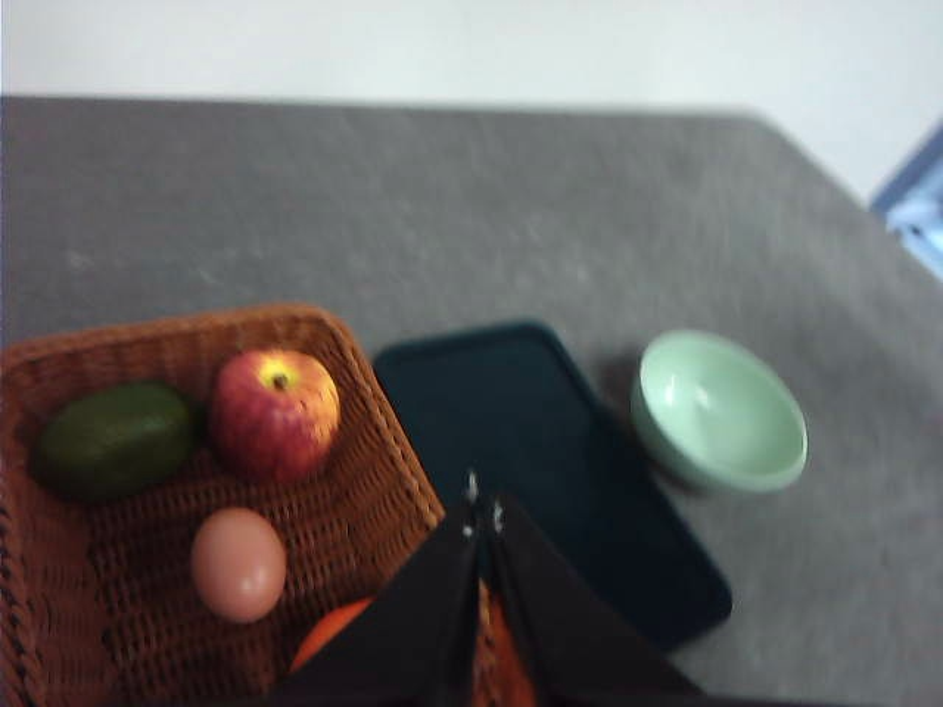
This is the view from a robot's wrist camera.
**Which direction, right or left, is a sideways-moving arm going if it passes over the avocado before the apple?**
right

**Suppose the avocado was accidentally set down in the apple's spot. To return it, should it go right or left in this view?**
left

